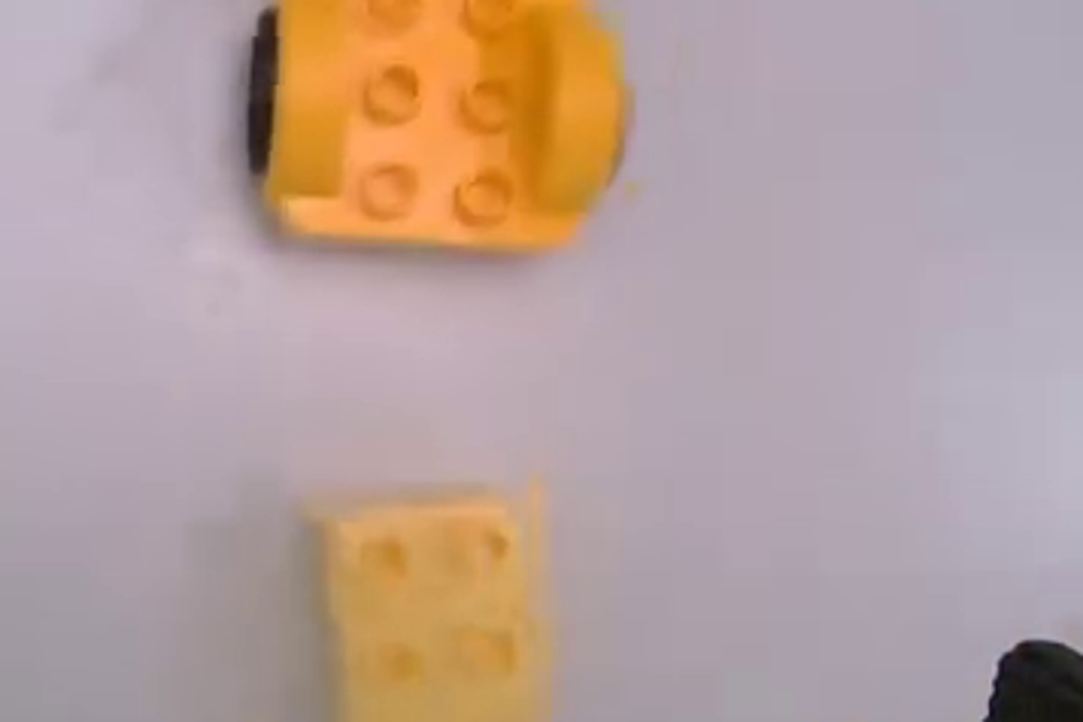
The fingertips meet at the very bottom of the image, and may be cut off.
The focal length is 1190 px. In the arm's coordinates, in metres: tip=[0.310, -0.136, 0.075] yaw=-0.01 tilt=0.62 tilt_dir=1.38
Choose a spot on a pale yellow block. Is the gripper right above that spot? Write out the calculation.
Pale yellow block: pixel (435, 632)
Going straight down, the gripper lands at: (336, 598)
Offset right in the image ≈ 0.016 m
Offset up in the image ≈ -0.006 m
Image right, in the arm's axes = (cos(yaw), sin(yaw)) = (cos(-0.01), sin(-0.01)) = (1.000, -0.010)
Image up, in the arm's axes = (-sin(yaw), cos(yaw)) = (0.010, 1.000)
Move = offset right · image right + offset up · image up = 0.016 · (1.000, -0.010) + (-0.006) · (0.010, 1.000) = (0.016, -0.006) m
Target = tip + move = (0.310, -0.136) + (0.016, -0.006) = (0.326, -0.142) m
Distance to move = √(0.016² + (-0.006)²) = 0.017 m
Lined up (within 0.02 m)? 0.017 < 0.02, so yes
